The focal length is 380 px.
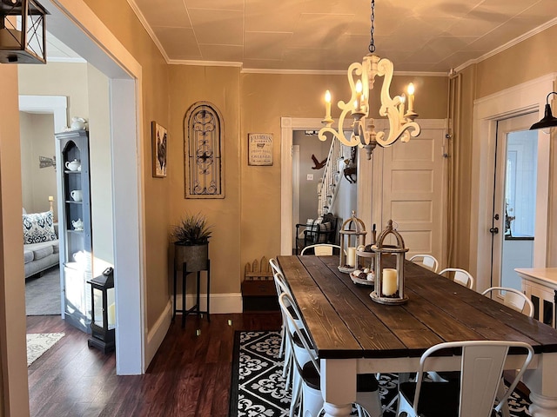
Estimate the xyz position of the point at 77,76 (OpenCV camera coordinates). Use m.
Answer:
(-2.07, -1.35, 3.95)

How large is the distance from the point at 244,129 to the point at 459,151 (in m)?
2.37

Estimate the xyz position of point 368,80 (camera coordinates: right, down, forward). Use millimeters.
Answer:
(580, -827, 2475)

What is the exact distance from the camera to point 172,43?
345 centimetres

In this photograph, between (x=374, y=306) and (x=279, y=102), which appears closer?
(x=374, y=306)

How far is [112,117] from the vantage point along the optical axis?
2678 mm

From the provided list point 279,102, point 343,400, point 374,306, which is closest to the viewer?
point 343,400

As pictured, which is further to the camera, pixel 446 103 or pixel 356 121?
pixel 446 103

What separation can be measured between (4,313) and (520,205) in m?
3.84

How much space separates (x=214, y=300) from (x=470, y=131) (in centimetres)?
323

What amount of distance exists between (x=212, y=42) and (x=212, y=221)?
5.77 ft

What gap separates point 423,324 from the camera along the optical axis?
170 centimetres

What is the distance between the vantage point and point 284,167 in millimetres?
4277

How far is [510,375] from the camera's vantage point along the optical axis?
2727 millimetres

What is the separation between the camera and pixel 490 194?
12.5 ft

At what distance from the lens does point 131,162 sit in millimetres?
2717

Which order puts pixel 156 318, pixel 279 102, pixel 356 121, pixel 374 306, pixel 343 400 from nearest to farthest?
pixel 343 400
pixel 374 306
pixel 356 121
pixel 156 318
pixel 279 102

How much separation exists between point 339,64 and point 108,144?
8.01 feet

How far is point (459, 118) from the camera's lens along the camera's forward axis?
13.8 ft

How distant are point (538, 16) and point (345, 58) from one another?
5.29 feet

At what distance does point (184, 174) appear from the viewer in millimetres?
4047

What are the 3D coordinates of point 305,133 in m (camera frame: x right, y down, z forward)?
(0.59, -1.62, 8.26)

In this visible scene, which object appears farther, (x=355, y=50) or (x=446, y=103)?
(x=446, y=103)
